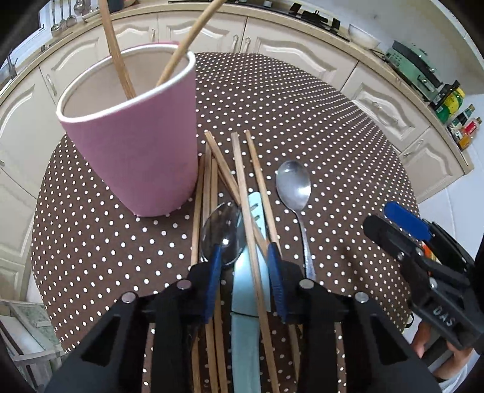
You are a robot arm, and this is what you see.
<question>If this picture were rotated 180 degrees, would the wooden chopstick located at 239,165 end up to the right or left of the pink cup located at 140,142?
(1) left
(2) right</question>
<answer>1</answer>
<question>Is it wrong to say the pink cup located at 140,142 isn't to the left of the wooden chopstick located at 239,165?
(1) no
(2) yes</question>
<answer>2</answer>
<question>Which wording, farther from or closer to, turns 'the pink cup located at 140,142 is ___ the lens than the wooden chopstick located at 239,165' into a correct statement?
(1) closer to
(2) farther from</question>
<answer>1</answer>
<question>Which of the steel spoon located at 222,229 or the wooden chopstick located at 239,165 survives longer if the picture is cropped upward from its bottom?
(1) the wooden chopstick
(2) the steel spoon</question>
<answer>1</answer>
